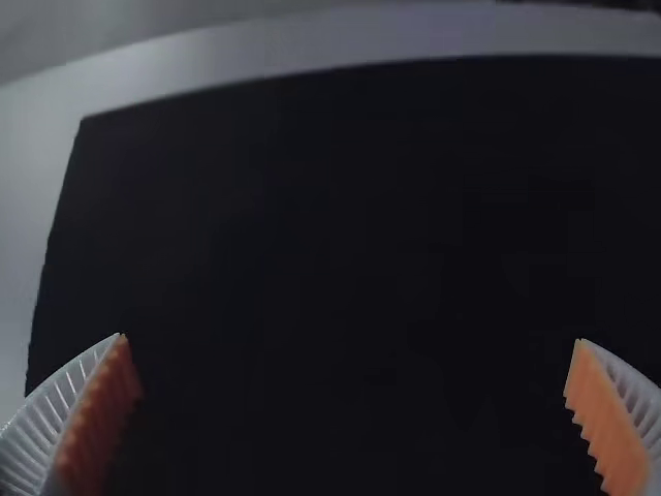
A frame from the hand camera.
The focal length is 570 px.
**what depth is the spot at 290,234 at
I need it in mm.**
~493 mm

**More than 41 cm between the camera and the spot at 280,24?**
yes

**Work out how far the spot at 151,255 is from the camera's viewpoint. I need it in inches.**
~18.8 in

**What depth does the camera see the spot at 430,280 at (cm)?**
~45.5 cm

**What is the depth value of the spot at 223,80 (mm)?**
~711 mm

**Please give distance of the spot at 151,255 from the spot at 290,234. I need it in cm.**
~12.7 cm

